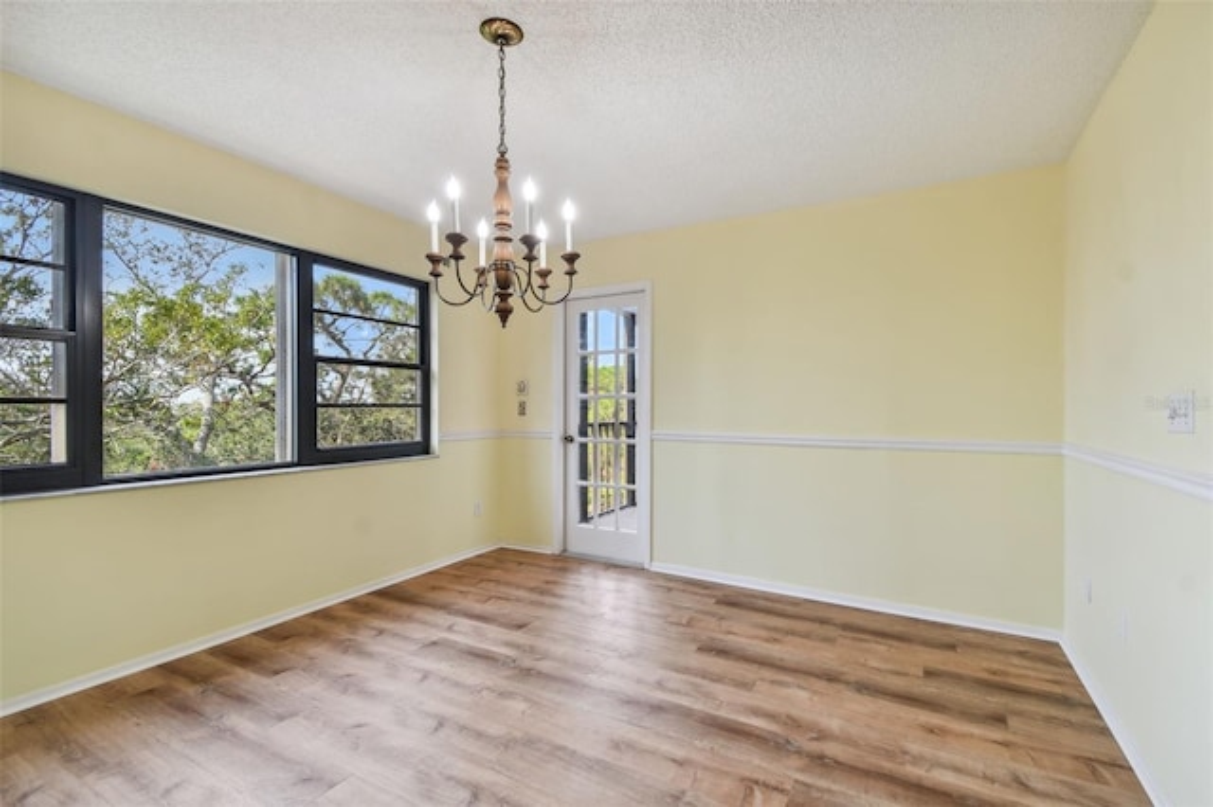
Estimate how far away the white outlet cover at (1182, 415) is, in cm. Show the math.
Edges: (1180, 393), (1180, 433)
Physical span ~ 11.4 cm
Apparent span = 433 - 393 = 40 px
Focal length ~ 550 px
Distance from the camera = focal length * physical span / apparent span = 550 * 11.4 / 40 = 156.8 cm
